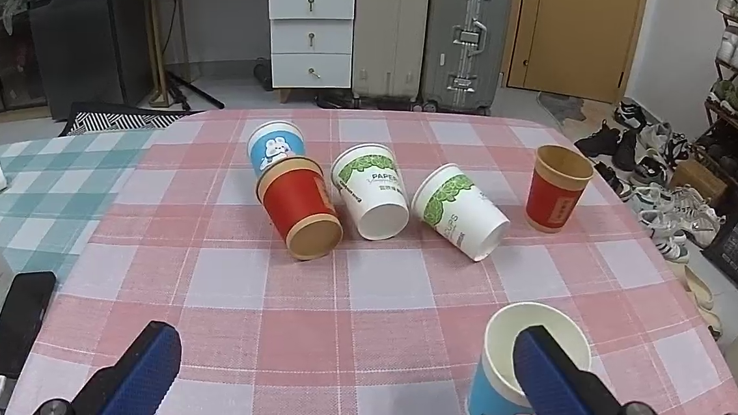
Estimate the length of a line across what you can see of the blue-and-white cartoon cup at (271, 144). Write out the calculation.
Physical size ≈ 6.6 cm
Endpoints: (249, 155), (300, 132)
Apparent size = sqrt((300 - 249)^2 + (155 - 132)^2) = 56 px
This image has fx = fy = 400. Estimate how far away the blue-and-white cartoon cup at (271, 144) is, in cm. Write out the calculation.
Depth = focal length * physical size / apparent size = 400 * 6.6 / 56 = 47.1 cm
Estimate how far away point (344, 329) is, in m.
0.32
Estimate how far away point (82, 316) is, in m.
0.31
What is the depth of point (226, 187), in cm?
47.8
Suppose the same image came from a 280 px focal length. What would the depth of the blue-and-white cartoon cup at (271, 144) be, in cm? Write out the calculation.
Depth = focal length * physical size / apparent size = 280 * 6.6 / 56 = 33.0 cm
